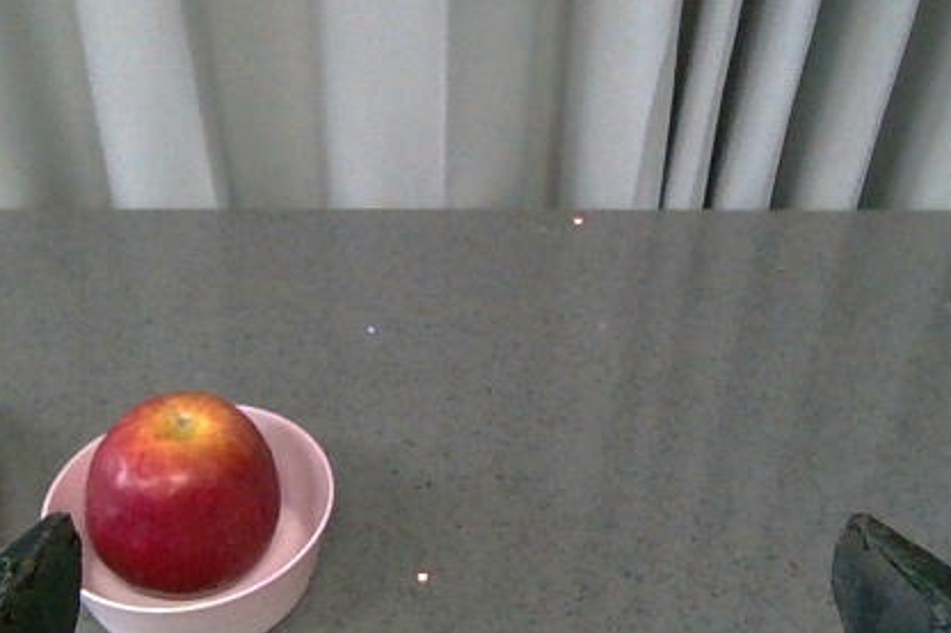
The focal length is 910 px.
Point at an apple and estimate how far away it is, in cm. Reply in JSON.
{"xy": [181, 478], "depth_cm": 34.3}
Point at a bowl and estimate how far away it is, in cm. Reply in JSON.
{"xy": [222, 620], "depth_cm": 35.3}
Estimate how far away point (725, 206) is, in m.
0.710
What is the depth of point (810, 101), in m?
0.665
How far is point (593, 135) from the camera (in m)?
0.674
